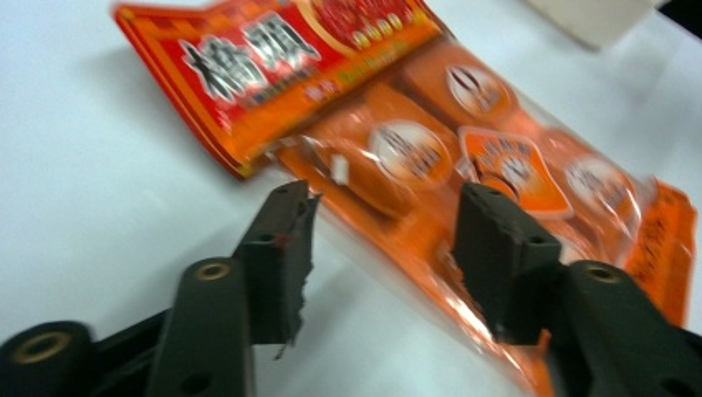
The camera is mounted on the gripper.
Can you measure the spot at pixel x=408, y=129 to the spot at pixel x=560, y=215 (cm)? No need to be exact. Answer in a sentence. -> Measured in 3D, the distance from the spot at pixel x=408, y=129 to the spot at pixel x=560, y=215 is 8 centimetres.
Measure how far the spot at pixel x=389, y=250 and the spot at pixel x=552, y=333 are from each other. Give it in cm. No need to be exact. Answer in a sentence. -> Measured point to point, the spot at pixel x=389, y=250 and the spot at pixel x=552, y=333 are 8 centimetres apart.
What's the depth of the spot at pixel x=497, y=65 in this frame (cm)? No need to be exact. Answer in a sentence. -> From the lens, the spot at pixel x=497, y=65 is about 26 centimetres away.
